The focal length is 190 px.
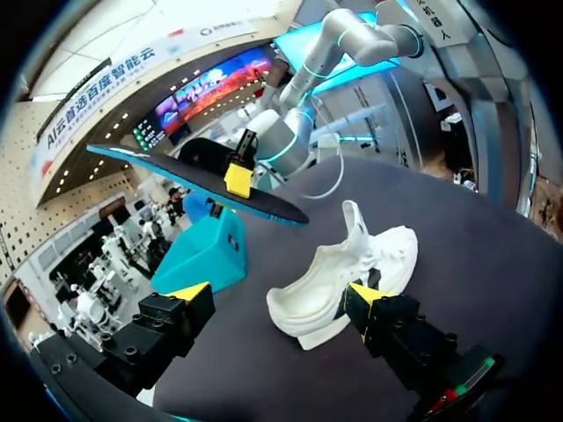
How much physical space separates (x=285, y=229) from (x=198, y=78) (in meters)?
6.989

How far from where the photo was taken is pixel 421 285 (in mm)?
231

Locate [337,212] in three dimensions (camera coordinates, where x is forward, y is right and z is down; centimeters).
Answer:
(56.1, 17.9, -1.0)

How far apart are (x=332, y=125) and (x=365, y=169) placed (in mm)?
1860

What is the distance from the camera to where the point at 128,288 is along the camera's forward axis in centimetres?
352.3

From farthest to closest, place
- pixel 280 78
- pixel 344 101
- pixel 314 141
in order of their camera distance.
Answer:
1. pixel 280 78
2. pixel 344 101
3. pixel 314 141

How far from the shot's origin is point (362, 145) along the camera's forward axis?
3.282 meters

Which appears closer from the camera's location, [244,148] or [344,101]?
[244,148]

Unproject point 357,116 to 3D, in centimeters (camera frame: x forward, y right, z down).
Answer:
(207.0, 103.3, -131.7)

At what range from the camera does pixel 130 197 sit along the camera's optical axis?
5.812 metres

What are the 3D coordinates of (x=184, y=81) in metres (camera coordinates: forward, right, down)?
(4.598, -3.335, -4.687)

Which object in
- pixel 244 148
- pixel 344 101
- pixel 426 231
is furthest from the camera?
pixel 344 101

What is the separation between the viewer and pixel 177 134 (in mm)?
5608

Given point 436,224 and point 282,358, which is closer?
point 282,358

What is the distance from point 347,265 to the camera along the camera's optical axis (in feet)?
0.805

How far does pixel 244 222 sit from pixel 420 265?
0.755m

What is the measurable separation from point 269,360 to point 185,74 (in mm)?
7180

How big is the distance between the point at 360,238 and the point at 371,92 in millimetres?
3603

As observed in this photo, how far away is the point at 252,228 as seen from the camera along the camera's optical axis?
786 millimetres

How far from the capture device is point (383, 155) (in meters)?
2.592

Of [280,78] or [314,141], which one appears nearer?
[314,141]

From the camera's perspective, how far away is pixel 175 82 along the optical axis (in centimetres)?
438.2

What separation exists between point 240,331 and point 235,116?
21.597 ft
